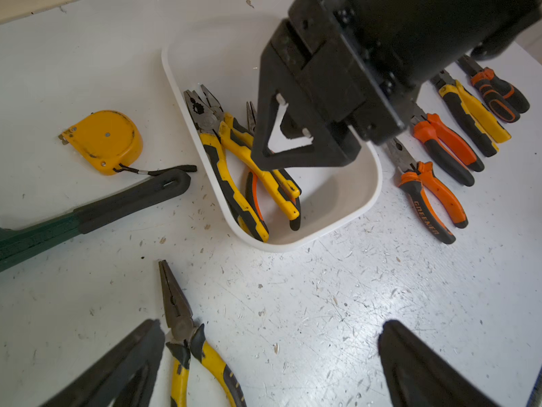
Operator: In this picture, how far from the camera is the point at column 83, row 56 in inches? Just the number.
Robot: 11.0
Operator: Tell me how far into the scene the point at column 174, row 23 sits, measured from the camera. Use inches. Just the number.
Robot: 12.5
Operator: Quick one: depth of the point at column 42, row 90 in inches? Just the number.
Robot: 10.1
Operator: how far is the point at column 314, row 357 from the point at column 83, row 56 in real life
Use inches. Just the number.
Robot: 16.5
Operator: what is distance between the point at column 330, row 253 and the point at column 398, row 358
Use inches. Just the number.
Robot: 7.0
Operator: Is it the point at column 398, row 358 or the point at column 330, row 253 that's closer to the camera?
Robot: point at column 398, row 358
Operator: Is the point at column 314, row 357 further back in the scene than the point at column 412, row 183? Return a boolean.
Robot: False
